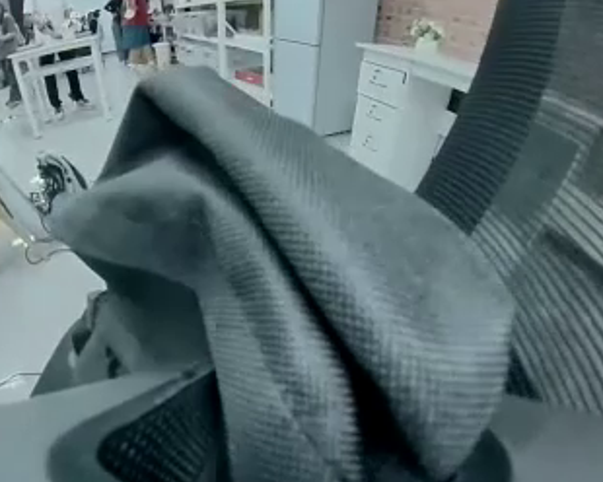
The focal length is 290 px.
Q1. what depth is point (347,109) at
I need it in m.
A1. I'd estimate 2.030 m.

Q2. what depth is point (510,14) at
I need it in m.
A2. I'd estimate 0.143 m.

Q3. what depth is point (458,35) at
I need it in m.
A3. I'd estimate 1.358 m.

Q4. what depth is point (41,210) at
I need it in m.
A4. I'd estimate 1.028 m.

